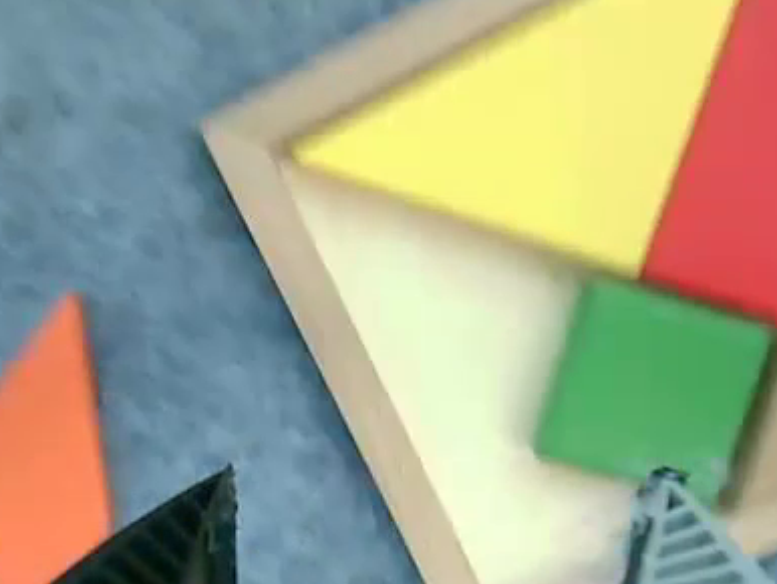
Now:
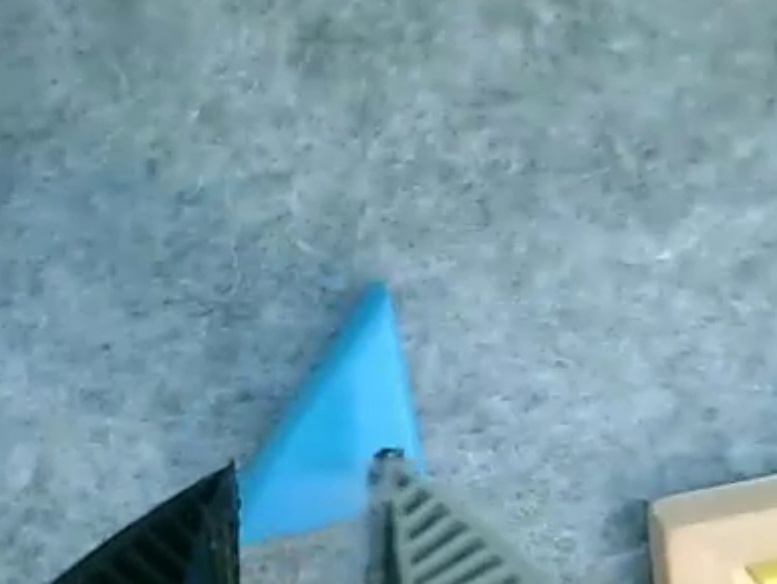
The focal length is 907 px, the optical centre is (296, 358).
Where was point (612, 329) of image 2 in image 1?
[136, 19]
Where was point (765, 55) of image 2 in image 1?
out of view
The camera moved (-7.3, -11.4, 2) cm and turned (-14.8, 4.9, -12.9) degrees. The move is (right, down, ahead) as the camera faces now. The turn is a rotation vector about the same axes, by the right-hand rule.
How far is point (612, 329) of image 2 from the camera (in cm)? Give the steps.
In image 1: (136, 19)
Lens distortion: small
With the camera's turn undone = (136, 19) rotated by (14.8, -4.9, 12.9) degrees = (147, -335)
Shift in y = -335 - 329 = -664 px
Pixels from centre = -335 - 358 = -693 px
Depth = (focal length * move down - pixels from centre * move ahead) / shift = (907 * (-11.4) - (-693) * 2) / (-664) = (-10339.8 - (-1386)) / (-664) = -8953.8 / (-664) = 13.5 cm
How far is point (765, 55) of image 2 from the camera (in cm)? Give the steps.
In image 1: out of view, so can't triangulate
Estimated depth: about 12.6 cm
